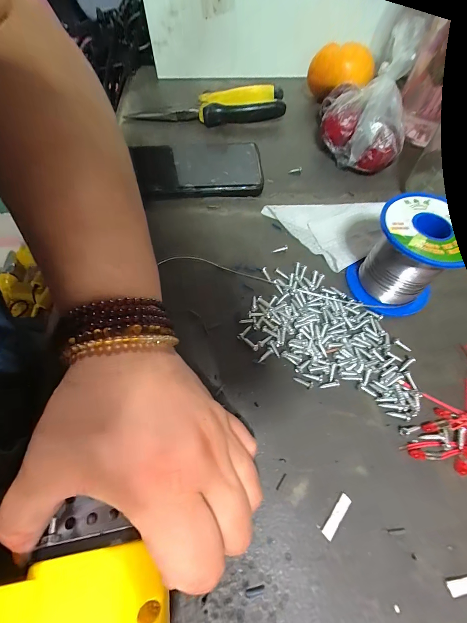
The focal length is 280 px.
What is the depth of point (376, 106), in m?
0.259
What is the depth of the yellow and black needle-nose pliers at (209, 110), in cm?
32.7
